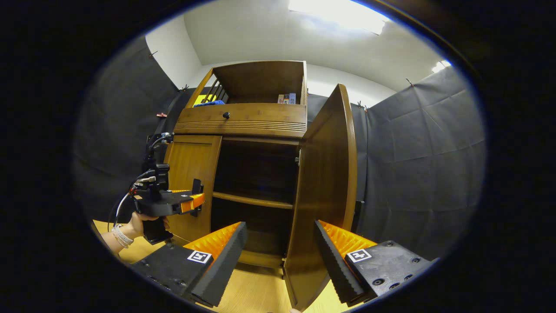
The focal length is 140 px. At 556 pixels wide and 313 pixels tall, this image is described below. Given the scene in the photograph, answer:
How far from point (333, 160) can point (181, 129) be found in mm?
584

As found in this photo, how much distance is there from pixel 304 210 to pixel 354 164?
19.6 cm

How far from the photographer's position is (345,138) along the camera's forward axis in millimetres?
139

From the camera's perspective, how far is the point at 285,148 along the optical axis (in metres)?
0.508

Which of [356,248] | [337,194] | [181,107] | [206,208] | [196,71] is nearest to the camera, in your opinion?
[356,248]

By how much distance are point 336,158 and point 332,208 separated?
0.228ft

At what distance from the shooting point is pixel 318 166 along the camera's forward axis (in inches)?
9.13

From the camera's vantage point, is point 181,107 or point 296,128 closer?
point 296,128

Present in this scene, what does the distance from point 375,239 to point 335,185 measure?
3.244ft

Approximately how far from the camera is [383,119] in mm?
890

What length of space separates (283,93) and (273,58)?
1590mm

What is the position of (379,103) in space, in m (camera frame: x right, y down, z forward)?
(0.940, -0.595, 0.948)

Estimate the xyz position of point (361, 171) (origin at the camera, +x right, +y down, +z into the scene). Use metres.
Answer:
(0.657, 0.101, 0.963)

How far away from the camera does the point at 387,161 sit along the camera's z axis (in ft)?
2.602

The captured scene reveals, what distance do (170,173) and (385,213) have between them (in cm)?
123.3

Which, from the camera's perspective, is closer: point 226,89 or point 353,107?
point 226,89

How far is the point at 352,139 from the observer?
0.432 ft

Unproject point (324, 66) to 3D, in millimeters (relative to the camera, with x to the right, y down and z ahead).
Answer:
(761, -1756, 1730)

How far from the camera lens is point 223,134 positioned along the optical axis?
1.483ft

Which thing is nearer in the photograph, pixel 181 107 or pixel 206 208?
pixel 206 208

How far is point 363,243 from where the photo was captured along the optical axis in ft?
0.238

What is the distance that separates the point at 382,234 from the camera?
606 millimetres

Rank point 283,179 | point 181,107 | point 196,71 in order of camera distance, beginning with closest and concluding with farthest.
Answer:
1. point 283,179
2. point 181,107
3. point 196,71
